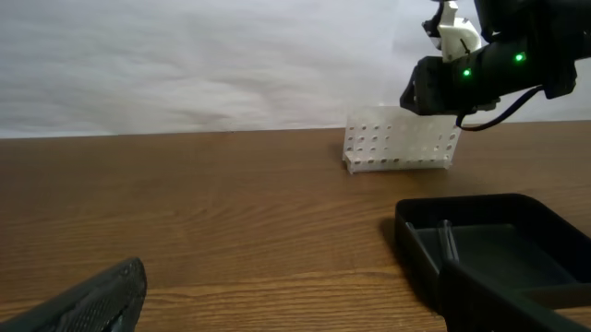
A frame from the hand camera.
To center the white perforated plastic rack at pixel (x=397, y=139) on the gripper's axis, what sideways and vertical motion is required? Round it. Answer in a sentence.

The gripper should go 16cm right and 10cm down.

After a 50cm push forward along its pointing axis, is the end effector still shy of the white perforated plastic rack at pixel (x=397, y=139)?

no

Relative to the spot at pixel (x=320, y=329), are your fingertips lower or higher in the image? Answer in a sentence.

In the image, the fingertips appear higher than the spot at pixel (x=320, y=329).

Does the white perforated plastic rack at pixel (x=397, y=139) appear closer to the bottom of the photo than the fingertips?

No.

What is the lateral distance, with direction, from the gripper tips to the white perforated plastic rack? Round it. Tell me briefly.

Something like 16cm right.

